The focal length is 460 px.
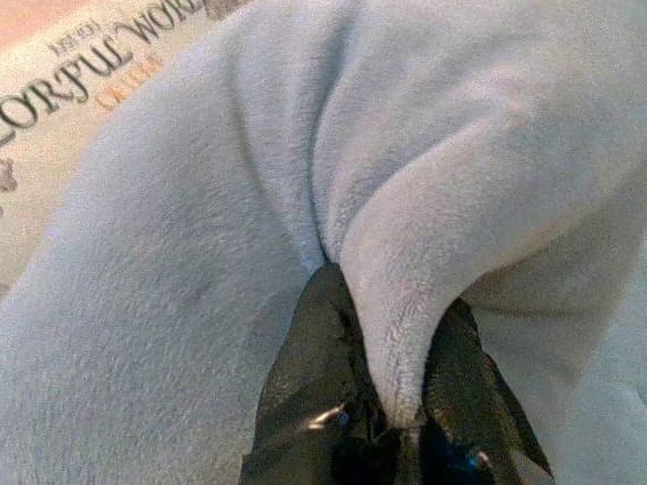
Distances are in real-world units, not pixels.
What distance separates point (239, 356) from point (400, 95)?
0.197 feet

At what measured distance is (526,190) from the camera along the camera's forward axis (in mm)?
72

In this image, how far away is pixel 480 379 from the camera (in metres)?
0.062

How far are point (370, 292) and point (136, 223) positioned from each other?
53mm

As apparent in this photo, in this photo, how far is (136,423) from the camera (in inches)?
3.13

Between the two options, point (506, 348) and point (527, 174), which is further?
point (506, 348)

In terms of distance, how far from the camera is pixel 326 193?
0.311 feet

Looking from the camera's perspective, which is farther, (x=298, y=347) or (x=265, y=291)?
(x=265, y=291)

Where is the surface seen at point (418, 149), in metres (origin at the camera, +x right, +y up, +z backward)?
(0.017, 0.017, -0.083)

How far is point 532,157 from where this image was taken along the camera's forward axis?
73 mm

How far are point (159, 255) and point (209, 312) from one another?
15 millimetres

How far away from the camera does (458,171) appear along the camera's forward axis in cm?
7.2

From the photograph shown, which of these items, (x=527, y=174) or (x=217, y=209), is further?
(x=217, y=209)

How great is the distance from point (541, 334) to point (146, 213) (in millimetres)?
94

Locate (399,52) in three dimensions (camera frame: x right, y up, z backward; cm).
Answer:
(1.6, 3.9, -9.6)

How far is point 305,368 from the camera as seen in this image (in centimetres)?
6.5

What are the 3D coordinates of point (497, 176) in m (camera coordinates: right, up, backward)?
(0.027, 0.010, -0.070)

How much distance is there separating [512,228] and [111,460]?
7.5cm

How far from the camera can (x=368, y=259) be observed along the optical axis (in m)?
0.072

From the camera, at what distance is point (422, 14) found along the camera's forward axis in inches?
3.86

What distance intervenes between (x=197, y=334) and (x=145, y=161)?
0.040 metres
